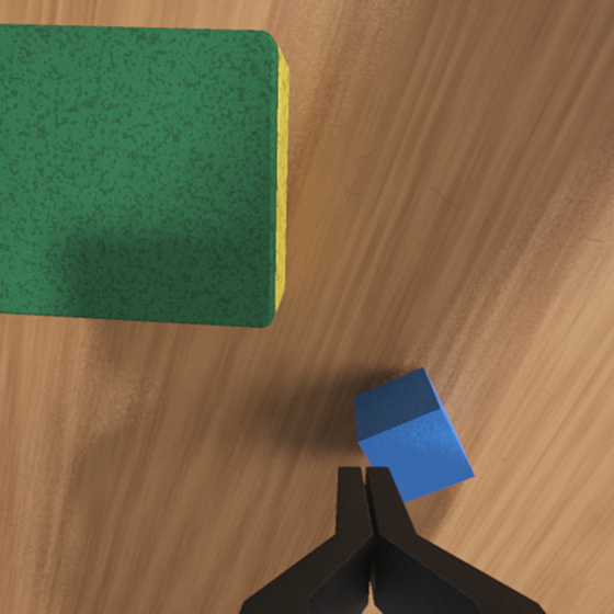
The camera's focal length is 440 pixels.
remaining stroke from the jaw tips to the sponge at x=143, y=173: 2 cm
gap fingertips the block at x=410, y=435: 3 cm
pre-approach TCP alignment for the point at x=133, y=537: Left by 9 cm and down by 7 cm
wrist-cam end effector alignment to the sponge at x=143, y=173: Left by 5 cm and up by 7 cm
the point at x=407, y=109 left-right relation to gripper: Right
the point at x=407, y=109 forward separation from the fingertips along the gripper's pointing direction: 5 cm
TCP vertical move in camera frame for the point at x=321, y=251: Up
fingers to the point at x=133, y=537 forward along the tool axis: 6 cm
